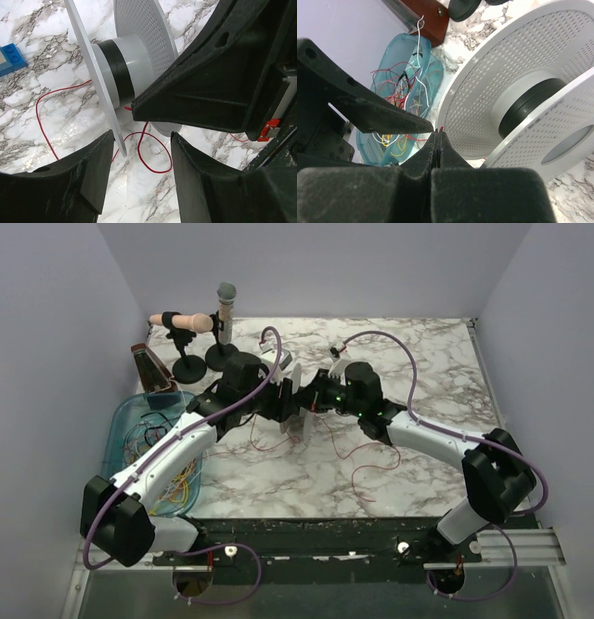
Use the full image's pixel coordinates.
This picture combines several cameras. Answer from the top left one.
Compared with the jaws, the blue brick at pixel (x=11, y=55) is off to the left.
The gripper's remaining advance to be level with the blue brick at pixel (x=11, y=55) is 16 centimeters.
